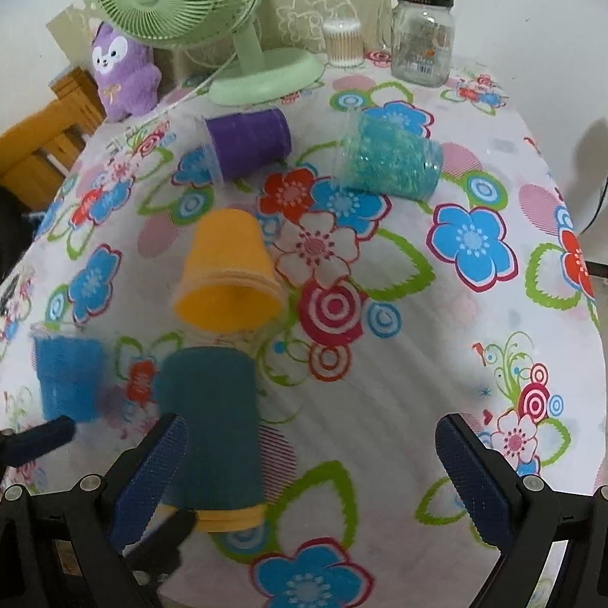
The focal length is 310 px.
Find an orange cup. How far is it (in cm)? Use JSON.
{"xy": [228, 276], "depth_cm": 16.8}
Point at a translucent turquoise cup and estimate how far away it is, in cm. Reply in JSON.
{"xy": [390, 154], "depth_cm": 20.0}
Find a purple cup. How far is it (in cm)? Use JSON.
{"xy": [247, 136], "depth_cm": 23.6}
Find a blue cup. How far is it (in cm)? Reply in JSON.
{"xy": [67, 377], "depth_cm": 19.3}
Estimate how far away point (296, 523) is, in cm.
18.4
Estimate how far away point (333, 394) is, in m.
0.208
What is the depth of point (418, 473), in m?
0.183
